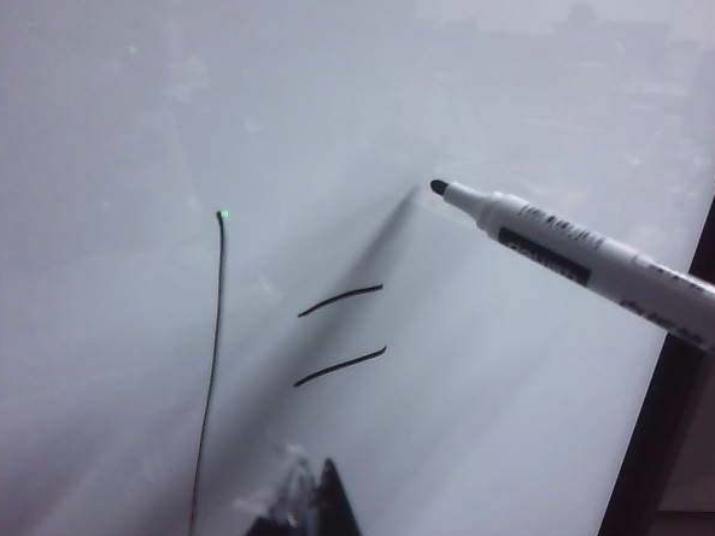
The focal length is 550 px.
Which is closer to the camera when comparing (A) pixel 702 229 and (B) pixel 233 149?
(B) pixel 233 149

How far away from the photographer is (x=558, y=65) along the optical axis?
7.89 inches

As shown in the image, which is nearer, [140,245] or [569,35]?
[140,245]

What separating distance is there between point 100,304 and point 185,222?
0.031m

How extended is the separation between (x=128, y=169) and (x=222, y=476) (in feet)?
0.365

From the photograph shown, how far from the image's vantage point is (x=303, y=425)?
202 millimetres

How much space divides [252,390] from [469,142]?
11.4 cm

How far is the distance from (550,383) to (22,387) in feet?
0.758

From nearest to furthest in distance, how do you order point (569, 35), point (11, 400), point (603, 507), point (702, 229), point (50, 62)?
point (50, 62), point (11, 400), point (569, 35), point (702, 229), point (603, 507)

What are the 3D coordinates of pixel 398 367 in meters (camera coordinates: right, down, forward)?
(0.016, 0.040, 0.217)

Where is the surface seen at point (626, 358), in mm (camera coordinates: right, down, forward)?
(153, 51, 311)

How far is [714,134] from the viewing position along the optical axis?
0.270 meters

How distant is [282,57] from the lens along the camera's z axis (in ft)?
0.485

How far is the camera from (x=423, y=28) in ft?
0.546

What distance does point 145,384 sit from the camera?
16.3 cm

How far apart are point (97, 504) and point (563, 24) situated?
0.730 feet

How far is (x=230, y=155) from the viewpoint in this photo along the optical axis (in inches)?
5.93

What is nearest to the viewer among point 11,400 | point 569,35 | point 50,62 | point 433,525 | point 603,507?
point 50,62

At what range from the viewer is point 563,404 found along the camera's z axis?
294 millimetres

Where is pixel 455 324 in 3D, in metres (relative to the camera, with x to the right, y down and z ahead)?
(0.040, 0.023, 0.225)

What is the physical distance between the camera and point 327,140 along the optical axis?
164 millimetres

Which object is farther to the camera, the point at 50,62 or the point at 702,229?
the point at 702,229

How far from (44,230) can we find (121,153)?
1.03 inches
